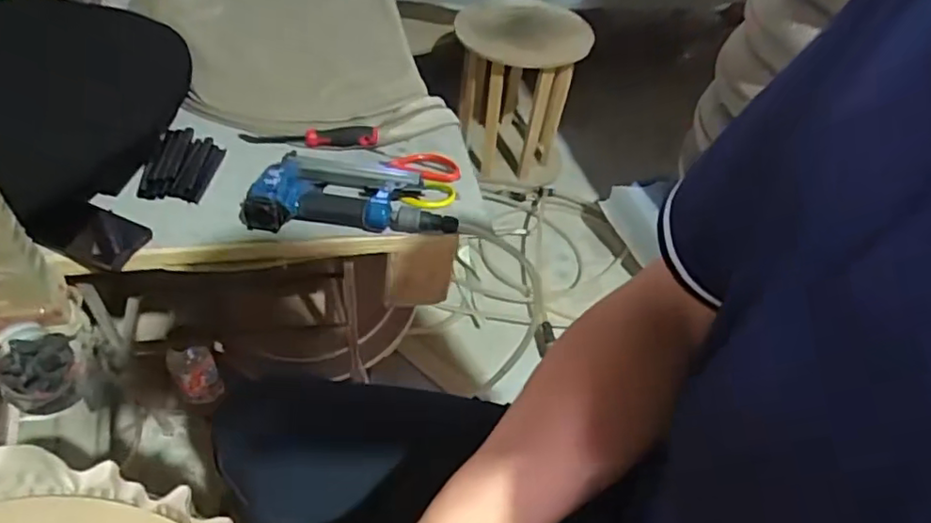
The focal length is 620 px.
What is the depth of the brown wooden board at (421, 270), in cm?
83.5
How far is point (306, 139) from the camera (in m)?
0.879
